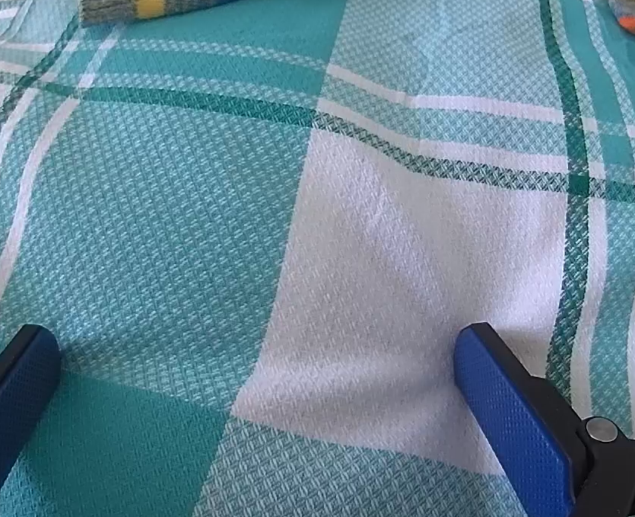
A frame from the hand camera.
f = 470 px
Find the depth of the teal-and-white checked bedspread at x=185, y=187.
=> Approx. 0.105 metres.
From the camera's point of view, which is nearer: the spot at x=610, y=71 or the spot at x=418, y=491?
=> The spot at x=418, y=491.
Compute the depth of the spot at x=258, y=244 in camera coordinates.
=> Approx. 0.099 metres.
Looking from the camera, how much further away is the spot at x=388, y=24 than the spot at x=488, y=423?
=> Approx. 0.051 metres.
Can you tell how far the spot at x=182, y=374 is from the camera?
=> Approx. 0.087 metres.
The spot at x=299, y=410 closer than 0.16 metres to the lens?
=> Yes.
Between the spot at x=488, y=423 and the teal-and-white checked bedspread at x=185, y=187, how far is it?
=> Approx. 0.084 metres.
